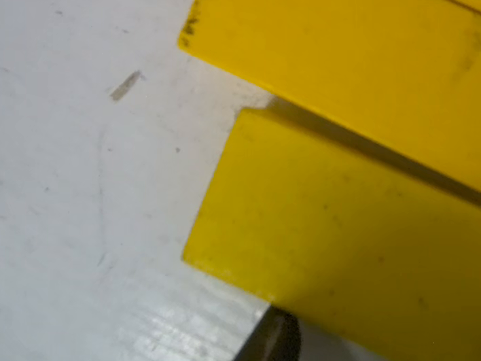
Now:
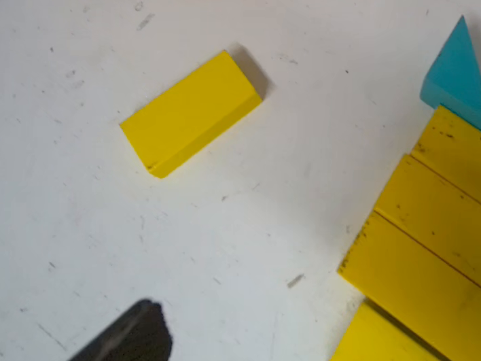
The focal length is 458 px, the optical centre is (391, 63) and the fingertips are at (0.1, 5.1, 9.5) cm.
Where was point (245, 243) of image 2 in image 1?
[18, 35]
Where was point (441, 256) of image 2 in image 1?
out of view
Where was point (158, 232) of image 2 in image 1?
out of view
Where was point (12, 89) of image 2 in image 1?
out of view
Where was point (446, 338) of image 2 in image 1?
[437, 138]
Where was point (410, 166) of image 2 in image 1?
out of view
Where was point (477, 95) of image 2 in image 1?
out of view
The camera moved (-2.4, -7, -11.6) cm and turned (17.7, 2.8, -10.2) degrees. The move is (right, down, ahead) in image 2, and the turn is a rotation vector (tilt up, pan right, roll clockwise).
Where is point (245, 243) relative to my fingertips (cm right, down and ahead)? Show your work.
Match in image 1: (18, 35)
Lens distortion: small
Corrected for the turn = (18, 35) rotated by (-17.7, -2.8, 10.2) degrees = (-25, 108)
Disparity in x = -25 - 245 = -270 px
Pixels from centre = -25 - 391 = -416 px
Depth = (focal length · move right - pixels from centre · move ahead) / disparity = (458 · (-2.4) - (-416) · (-11.6)) / (-270) = (-1099.2 - 4825.6) / (-270) = -5924.8 / (-270) = 21.9 cm
Right of the camera ≈ -7.0 cm
Down from the camera ≈ 8.1 cm
From the fingertips = (right, down, depth) - fingertips = (-7.0, 8.1, 21.9) - (0.1, 5.1, 9.5) = (-7.1, 3.0, 12.4) cm
Would the fingertips close on that exact spot? no
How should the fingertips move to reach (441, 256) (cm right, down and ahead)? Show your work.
Match in image 1: out of view, so can't triangulate
Depth by eye ≈ 20.9 cm
Right of the camera ≈ 2.3 cm
Down from the camera ≈ 8.2 cm
From the fingertips = (right, down, depth) - fingertips = (2.3, 8.2, 20.9) - (0.1, 5.1, 9.5) = (2.2, 3.1, 11.4) cm
Would the fingertips close on that exact spot? no
